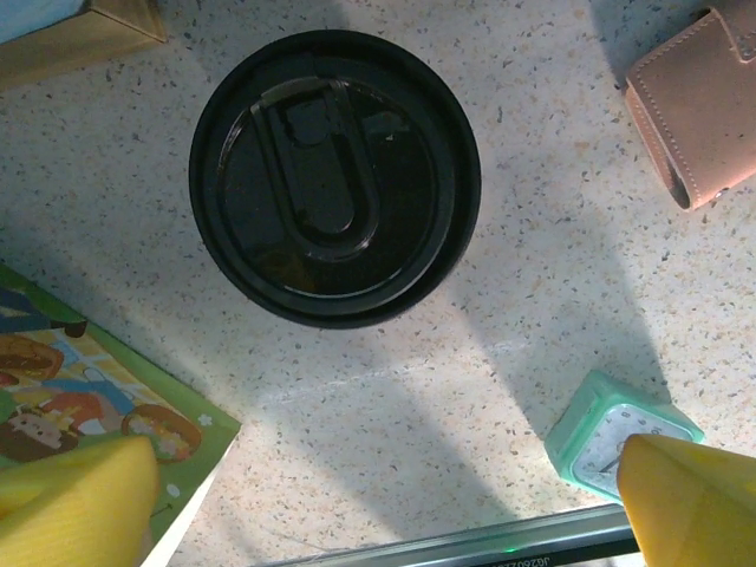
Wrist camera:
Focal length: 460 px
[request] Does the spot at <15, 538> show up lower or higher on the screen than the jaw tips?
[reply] lower
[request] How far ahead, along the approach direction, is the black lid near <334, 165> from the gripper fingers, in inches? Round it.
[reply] 2
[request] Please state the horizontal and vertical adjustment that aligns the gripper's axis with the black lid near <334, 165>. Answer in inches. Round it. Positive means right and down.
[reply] [-1, -2]
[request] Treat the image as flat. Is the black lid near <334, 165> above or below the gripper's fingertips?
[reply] above
